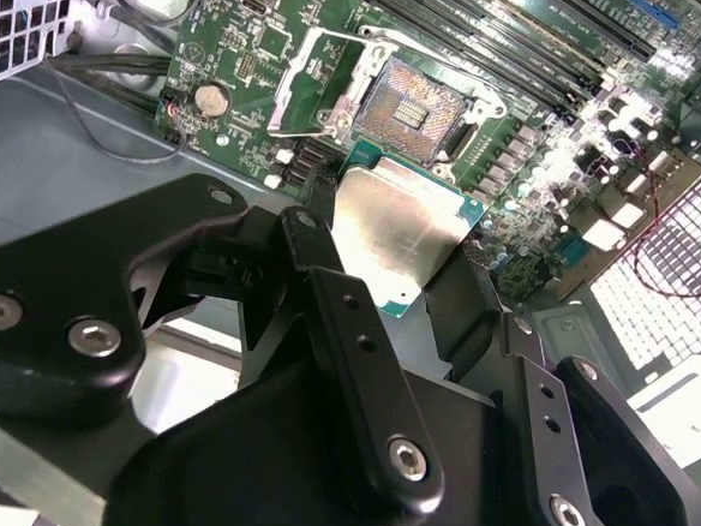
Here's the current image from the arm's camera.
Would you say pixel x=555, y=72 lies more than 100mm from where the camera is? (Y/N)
Y
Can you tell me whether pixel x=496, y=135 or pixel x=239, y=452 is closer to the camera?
pixel x=239, y=452
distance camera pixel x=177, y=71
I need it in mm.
287mm
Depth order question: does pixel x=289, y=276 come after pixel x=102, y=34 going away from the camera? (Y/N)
N
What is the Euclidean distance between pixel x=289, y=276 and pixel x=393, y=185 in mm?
55mm
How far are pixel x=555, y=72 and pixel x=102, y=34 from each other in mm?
277mm
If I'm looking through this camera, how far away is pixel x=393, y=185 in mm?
141mm
